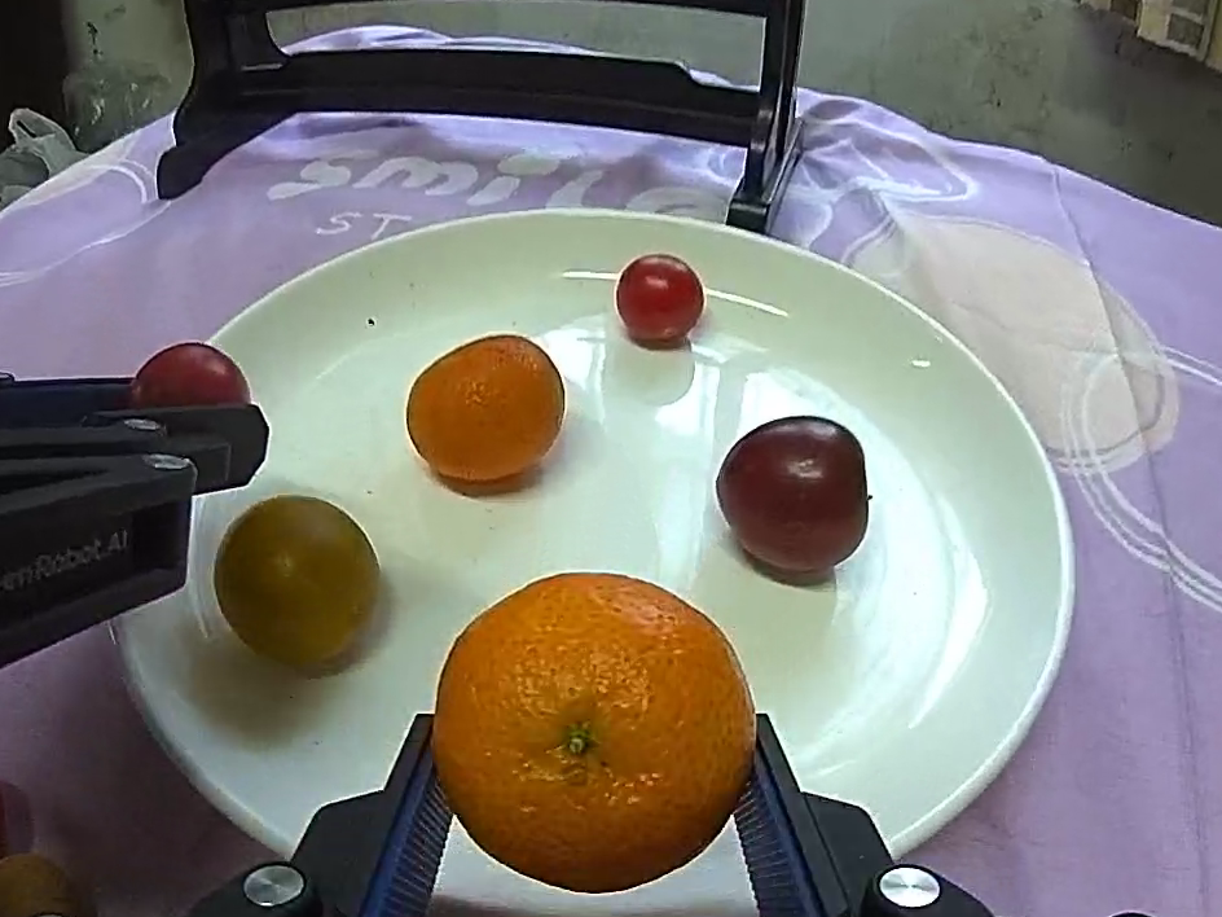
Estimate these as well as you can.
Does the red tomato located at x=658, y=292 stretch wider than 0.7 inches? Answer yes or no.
Yes
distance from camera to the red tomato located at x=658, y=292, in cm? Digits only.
26.0
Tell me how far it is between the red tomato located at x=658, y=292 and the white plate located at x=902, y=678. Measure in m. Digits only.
0.151
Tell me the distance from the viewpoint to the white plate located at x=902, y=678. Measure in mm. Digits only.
181
